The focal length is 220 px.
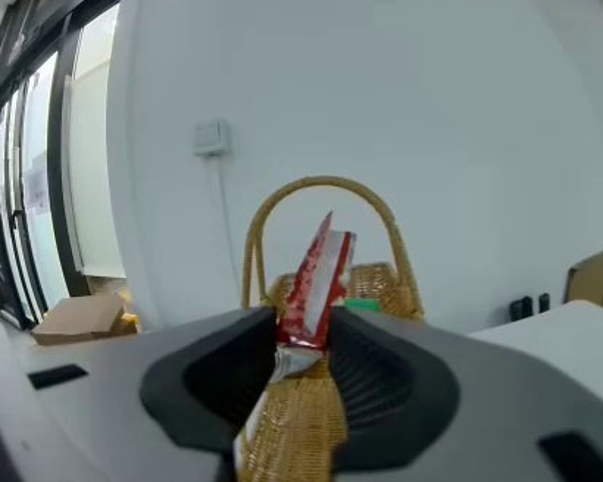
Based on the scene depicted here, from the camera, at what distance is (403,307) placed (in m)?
0.197

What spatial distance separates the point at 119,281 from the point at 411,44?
5.633ft

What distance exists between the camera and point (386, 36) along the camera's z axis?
38.5cm

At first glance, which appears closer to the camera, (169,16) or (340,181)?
(340,181)

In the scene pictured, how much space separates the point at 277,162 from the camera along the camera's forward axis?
49.6 centimetres

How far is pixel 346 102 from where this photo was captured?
44.3cm

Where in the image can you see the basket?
(290, 447)

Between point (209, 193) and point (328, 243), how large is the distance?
1.601 ft

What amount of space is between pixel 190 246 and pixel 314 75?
0.543m

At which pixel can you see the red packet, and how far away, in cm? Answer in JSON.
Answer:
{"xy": [315, 279], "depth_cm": 12.4}

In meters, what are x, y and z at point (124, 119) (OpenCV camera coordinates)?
(-0.530, -0.331, 0.488)

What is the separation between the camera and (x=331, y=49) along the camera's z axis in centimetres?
41.0

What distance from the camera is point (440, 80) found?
1.315 feet

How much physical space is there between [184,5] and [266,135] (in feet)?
1.765

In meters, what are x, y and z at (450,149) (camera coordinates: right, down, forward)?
(0.364, -0.209, 0.444)

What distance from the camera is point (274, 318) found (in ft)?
0.368

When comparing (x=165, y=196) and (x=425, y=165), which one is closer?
(x=425, y=165)

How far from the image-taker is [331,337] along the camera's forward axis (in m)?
0.113
